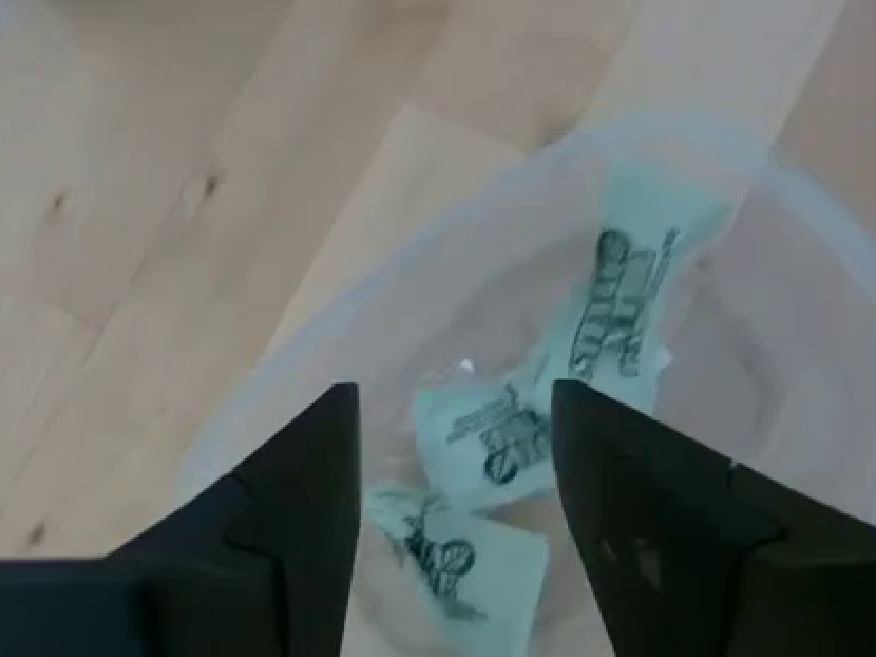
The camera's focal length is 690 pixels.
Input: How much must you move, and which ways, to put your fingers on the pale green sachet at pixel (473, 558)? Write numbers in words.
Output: Right: one centimetre, down: six centimetres, forward: four centimetres.
